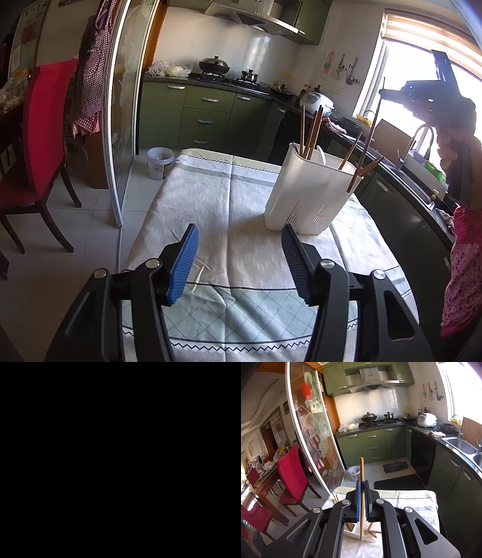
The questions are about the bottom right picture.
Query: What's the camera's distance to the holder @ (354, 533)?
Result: 193 millimetres or so.
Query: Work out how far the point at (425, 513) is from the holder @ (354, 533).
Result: The distance is about 333 millimetres.
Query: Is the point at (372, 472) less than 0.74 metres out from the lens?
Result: nope
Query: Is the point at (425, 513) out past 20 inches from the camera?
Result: nope
